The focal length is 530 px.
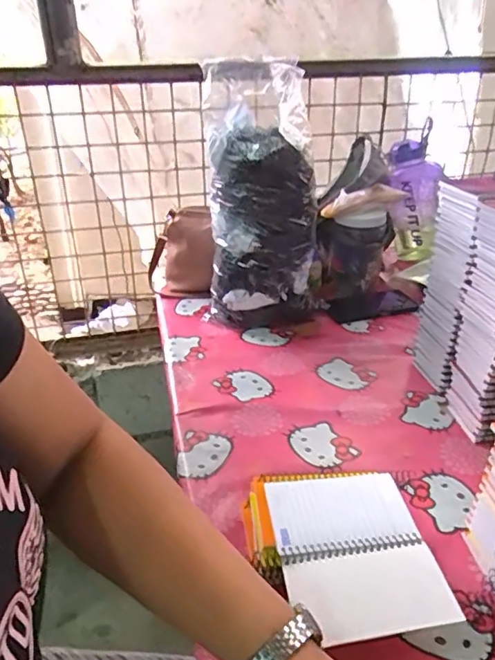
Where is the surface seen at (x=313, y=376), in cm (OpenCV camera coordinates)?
(9.9, 6.9, 78.9)

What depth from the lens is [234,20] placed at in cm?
137.6

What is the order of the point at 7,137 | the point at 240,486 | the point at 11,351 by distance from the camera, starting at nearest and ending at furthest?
the point at 11,351 → the point at 240,486 → the point at 7,137

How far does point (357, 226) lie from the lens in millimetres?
974

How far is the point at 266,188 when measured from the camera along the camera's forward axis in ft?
2.520

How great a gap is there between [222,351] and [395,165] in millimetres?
579

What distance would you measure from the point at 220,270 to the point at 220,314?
0.270 feet

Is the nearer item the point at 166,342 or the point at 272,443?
the point at 272,443

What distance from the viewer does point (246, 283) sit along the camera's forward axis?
863mm

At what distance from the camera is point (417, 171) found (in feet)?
3.651

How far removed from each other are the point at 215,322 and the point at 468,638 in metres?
0.600

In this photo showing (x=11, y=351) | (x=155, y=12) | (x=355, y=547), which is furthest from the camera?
(x=155, y=12)

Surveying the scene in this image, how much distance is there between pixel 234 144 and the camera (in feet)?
2.507

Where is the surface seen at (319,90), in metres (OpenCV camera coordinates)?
(0.145, -0.485, 1.072)

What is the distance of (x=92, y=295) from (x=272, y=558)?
809 millimetres

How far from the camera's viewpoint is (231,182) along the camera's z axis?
79.2 centimetres

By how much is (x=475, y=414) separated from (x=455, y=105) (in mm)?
777

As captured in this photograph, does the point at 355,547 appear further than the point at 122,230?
No

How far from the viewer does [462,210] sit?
2.125 feet

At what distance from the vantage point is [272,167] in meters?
0.758

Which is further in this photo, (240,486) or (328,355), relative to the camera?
(328,355)

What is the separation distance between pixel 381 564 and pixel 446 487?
0.179 metres

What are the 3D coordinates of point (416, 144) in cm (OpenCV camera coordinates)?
(34.5, -37.7, 107.6)
